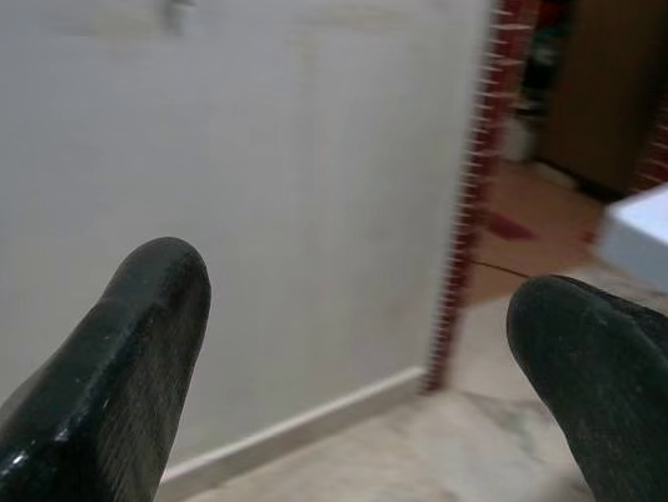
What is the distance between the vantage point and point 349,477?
0.940 metres

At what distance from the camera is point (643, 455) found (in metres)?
0.068

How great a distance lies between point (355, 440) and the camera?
3.310 feet

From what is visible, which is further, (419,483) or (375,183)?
(419,483)

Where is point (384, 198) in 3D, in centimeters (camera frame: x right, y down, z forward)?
(8.1, -8.5, 81.9)

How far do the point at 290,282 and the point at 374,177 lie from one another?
8.30 inches

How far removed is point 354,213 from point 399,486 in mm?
521

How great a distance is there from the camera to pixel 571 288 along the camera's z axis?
90mm

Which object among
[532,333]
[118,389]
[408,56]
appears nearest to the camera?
[118,389]

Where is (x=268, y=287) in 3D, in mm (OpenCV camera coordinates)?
(-102, 56, 780)

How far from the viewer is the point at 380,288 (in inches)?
35.44

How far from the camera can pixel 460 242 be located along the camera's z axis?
0.919 metres

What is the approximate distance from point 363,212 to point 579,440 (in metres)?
0.733

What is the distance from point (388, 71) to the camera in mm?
750

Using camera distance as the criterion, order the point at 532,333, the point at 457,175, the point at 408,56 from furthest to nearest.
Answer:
the point at 457,175
the point at 408,56
the point at 532,333

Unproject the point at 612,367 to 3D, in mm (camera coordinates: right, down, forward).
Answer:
(41, 17, 74)

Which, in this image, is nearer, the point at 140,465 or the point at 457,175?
the point at 140,465

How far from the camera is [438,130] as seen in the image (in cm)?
81.7

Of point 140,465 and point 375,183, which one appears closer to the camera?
point 140,465

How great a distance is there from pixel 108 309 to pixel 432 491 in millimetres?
984

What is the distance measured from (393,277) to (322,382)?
0.237 metres

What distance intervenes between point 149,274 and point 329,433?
99.1cm

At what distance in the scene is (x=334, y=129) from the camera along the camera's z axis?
737 millimetres
